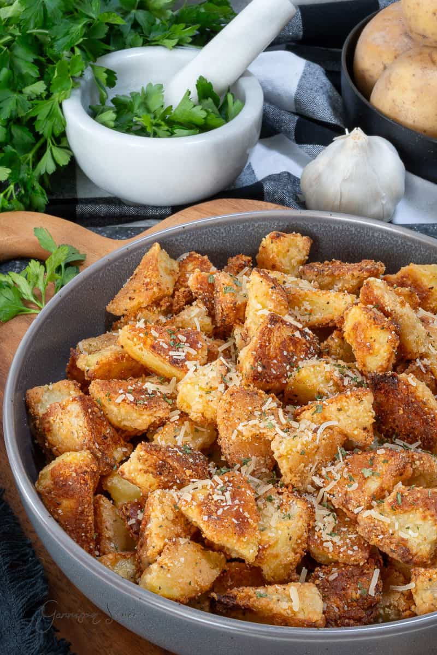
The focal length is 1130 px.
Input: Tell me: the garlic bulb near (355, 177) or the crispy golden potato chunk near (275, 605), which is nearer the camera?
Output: crispy golden potato chunk
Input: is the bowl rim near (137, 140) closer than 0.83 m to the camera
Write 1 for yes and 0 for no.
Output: 1
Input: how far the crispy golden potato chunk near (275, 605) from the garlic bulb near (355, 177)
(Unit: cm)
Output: 28.0
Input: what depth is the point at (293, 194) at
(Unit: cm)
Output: 67.1
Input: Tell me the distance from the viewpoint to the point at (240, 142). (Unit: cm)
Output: 63.9
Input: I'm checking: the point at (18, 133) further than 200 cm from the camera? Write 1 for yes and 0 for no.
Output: 0
